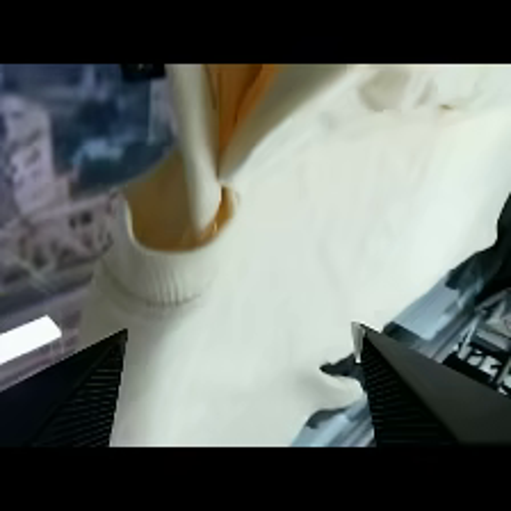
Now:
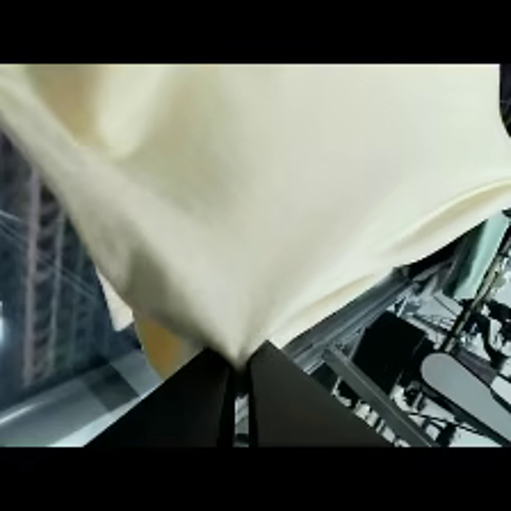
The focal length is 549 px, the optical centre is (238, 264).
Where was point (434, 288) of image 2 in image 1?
[503, 312]
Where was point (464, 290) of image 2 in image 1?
out of view
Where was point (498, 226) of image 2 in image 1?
out of view
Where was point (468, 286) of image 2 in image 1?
out of view
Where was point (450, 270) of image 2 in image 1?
out of view
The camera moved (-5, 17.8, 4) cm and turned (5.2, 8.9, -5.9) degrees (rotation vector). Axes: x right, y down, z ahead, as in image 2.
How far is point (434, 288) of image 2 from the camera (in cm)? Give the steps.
Same point in image 1: (503, 312)
Lens distortion: small
Without the rotation = (503, 312) rotated by (-5.2, -8.9, 5.9) degrees = (399, 380)
Parallax in y = 380 − 288 = 92 px
Pixels from centre = 380 − 264 = 116 px
Depth = (focal length × move down − pixels from centre × move ahead) ÷ parallax = (549 × 17.8 − 116 × 4) ÷ 92 = (9772.2 − 464) ÷ 92 = 9308.2 ÷ 92 = 101.2 cm
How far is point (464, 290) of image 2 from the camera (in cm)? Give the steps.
Same point in image 1: out of view, so can't triangulate
Estimated depth ≈ 99.1 cm
